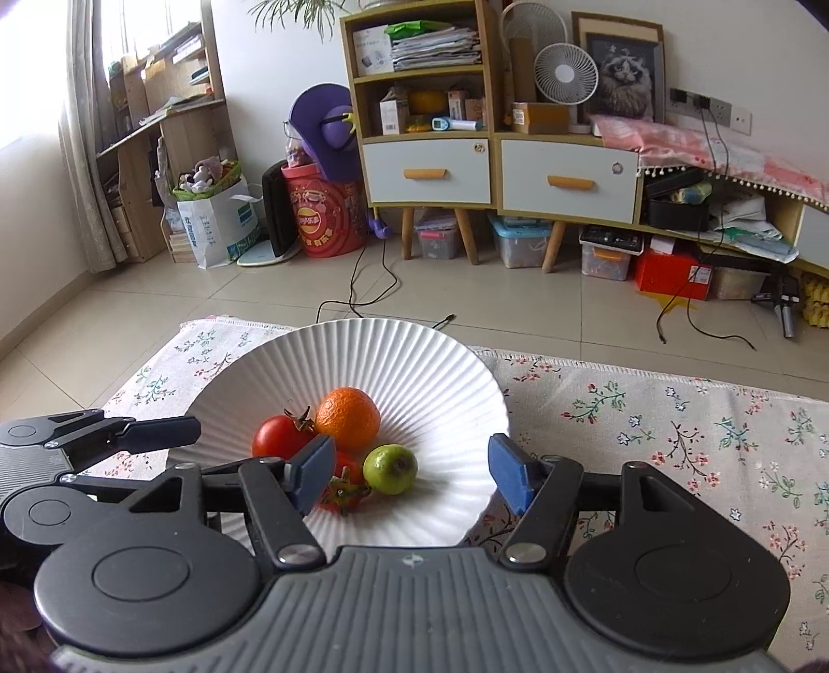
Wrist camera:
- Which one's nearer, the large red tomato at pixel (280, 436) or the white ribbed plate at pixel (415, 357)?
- the large red tomato
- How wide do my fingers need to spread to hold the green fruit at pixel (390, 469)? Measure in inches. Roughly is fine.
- 1 in
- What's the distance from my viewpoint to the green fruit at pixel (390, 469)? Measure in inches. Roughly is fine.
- 7 in
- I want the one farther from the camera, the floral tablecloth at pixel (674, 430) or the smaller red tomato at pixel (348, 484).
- the floral tablecloth
